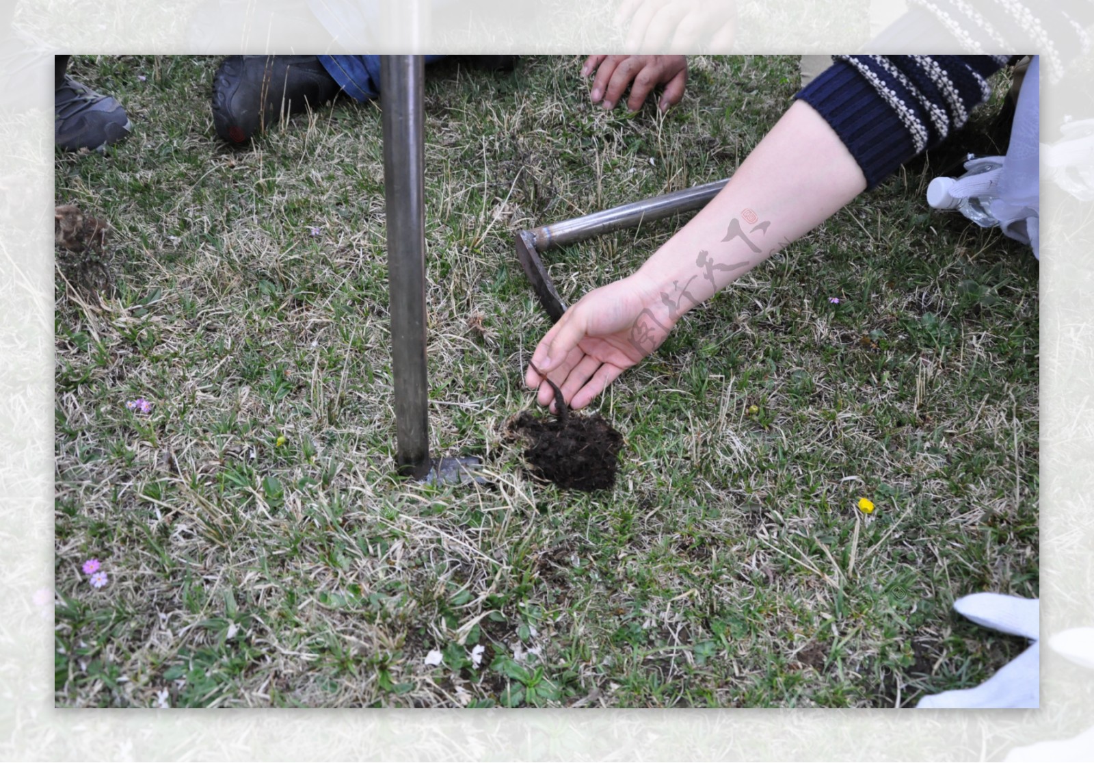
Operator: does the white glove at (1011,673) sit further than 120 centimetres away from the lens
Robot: No
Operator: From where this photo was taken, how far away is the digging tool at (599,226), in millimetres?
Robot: It's 1076 millimetres away.
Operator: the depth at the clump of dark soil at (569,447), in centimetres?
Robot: The clump of dark soil at (569,447) sits about 91.2 centimetres away.
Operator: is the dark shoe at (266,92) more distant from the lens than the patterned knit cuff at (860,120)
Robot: Yes
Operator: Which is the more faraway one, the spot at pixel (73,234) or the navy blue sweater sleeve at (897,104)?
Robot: That's the spot at pixel (73,234).
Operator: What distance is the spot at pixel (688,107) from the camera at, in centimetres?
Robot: Around 122.4 centimetres.
